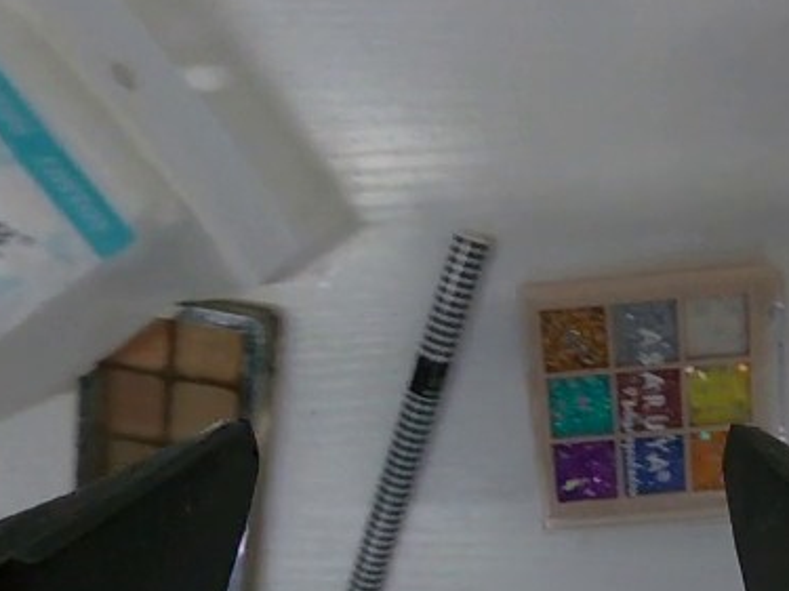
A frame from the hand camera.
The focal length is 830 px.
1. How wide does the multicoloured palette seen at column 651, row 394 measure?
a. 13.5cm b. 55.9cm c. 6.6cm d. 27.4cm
c
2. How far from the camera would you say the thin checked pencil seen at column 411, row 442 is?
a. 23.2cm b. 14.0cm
a
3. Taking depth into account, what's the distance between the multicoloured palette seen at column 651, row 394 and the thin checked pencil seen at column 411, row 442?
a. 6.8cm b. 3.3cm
a
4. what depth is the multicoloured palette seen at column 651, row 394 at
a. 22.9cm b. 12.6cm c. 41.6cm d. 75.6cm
a
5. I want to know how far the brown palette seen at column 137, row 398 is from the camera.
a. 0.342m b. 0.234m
b
